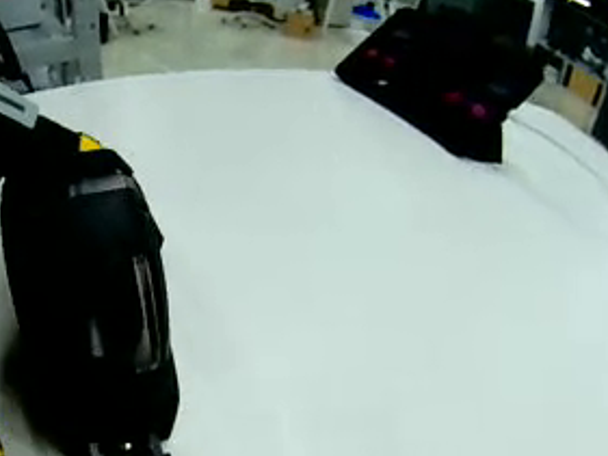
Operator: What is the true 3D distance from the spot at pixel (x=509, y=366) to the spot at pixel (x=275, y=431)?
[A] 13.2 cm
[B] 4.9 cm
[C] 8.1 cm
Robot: A
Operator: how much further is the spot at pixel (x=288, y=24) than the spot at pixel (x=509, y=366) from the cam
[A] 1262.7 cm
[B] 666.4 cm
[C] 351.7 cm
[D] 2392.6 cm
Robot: C
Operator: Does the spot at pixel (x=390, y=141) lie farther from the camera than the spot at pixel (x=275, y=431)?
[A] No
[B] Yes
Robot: B
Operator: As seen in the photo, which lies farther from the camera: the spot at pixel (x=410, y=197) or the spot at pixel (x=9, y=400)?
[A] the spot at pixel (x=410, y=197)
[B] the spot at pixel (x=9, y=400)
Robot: A
